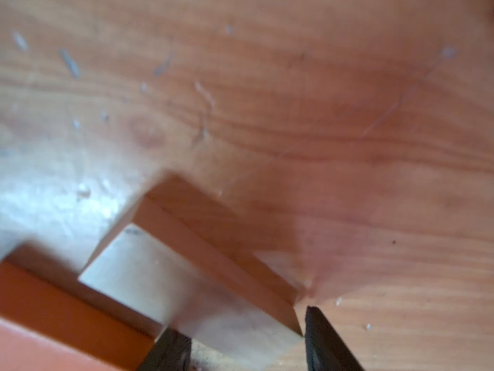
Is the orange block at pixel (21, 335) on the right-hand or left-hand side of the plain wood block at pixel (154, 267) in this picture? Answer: left
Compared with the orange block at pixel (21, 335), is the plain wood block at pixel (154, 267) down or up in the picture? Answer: up
